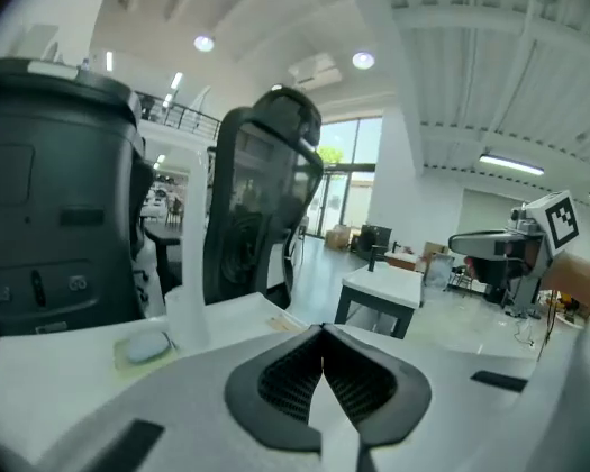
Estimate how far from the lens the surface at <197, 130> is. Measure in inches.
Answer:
184.2 in or so.
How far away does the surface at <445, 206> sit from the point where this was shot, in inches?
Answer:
Somewhere near 128.8 in.
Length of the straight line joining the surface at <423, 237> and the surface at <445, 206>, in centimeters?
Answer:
Roughly 100.0 cm.
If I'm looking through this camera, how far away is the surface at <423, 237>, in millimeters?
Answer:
The surface at <423, 237> sits about 3602 mm away.
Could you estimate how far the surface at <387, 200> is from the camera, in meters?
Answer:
The surface at <387, 200> sits about 4.101 m away.
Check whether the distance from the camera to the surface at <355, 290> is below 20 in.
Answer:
nope
